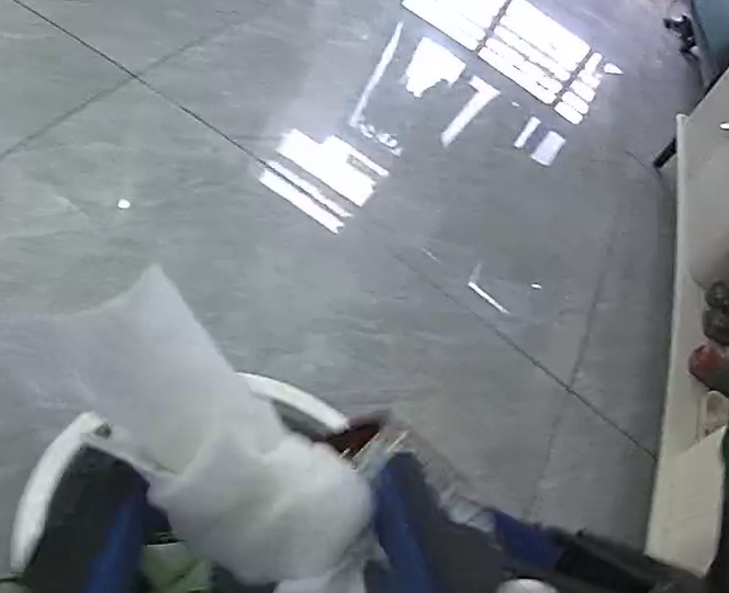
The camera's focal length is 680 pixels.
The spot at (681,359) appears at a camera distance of 872 millimeters.
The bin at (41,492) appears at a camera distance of 328 millimeters.
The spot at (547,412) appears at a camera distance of 911 millimeters.
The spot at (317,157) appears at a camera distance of 1018 millimeters.
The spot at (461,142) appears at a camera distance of 1217 millimeters.
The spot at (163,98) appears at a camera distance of 952 millimeters.
